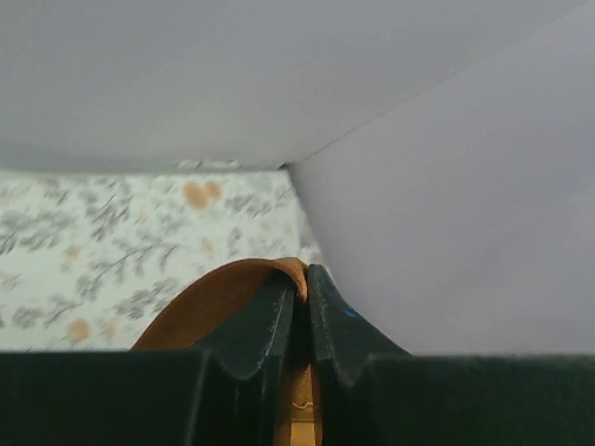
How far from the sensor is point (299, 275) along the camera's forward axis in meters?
0.13

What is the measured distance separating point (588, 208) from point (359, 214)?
34.6 cm

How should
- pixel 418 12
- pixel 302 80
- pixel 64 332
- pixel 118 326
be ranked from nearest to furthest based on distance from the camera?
pixel 64 332 → pixel 118 326 → pixel 418 12 → pixel 302 80

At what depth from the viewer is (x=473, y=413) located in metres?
0.03

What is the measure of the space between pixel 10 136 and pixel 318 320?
1.252 feet

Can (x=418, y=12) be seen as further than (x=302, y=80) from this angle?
No

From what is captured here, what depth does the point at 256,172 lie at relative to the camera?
0.73m

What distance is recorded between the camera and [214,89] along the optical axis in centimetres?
45.4

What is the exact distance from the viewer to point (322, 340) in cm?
8.4

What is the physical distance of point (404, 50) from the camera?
1.805 ft

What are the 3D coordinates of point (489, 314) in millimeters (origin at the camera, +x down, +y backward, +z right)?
(143, -717, 300)

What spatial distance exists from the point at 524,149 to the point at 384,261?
0.28 m

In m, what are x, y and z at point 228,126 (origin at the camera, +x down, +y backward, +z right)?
(-0.116, -0.560, -0.083)

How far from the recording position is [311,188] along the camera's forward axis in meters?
0.85

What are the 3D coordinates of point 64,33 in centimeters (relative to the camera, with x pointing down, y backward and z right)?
(-12.1, -29.5, -14.9)

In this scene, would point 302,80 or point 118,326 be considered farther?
point 302,80

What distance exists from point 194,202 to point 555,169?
510 millimetres

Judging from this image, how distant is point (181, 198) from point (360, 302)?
394mm

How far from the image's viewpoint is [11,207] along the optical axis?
0.39 meters

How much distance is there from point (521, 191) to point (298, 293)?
0.66m

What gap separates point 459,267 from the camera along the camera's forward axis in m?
0.73

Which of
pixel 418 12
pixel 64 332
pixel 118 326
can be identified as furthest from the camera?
pixel 418 12
